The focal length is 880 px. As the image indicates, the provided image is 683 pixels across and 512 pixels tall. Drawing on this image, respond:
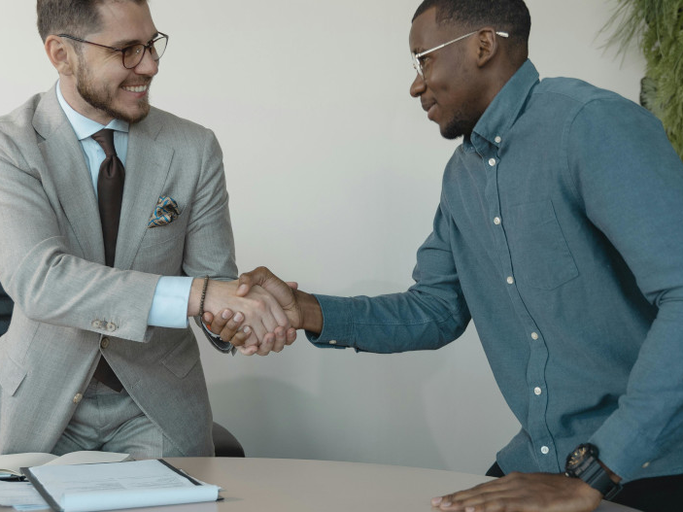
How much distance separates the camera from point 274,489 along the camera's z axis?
143cm

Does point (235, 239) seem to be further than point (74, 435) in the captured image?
Yes

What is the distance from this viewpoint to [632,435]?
138 centimetres

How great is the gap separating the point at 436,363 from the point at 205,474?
1799 millimetres

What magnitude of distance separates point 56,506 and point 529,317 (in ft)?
3.09

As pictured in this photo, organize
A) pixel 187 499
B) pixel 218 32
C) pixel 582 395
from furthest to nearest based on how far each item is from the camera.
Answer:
1. pixel 218 32
2. pixel 582 395
3. pixel 187 499

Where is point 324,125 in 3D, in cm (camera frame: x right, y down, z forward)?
(-6, -46, 310)

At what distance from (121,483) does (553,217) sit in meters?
0.92

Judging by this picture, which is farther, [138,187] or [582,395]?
[138,187]

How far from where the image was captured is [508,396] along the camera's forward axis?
1830mm

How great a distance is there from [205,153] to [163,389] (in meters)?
0.61

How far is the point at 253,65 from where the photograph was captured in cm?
303

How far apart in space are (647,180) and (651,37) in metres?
1.96

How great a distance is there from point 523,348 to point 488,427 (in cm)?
155

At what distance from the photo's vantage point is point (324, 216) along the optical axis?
311cm

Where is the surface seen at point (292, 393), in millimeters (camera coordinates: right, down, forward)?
(-173, 491, 3111)

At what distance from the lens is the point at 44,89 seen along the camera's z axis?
2.84 m

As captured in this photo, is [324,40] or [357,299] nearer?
[357,299]

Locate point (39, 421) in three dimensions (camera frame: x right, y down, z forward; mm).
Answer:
(-687, 375, 1981)

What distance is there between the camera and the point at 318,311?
203 cm

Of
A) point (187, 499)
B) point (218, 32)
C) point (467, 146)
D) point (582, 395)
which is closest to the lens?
point (187, 499)

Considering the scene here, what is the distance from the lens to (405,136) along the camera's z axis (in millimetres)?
3169

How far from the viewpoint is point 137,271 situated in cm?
194
